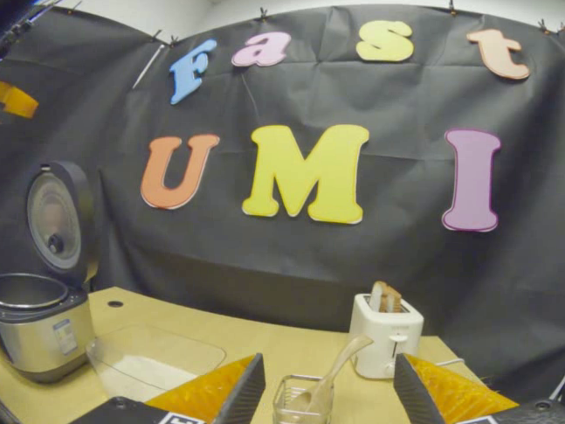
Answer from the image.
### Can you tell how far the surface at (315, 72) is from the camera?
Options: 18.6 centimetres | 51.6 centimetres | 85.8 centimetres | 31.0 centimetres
85.8 centimetres

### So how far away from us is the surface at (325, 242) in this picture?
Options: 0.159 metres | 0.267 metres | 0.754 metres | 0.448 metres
0.754 metres

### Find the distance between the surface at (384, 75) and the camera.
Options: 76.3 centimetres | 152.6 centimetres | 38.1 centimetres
76.3 centimetres

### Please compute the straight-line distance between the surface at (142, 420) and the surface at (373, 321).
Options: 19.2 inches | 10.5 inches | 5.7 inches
19.2 inches

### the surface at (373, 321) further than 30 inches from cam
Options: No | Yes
No

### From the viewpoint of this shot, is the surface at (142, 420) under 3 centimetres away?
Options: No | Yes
No

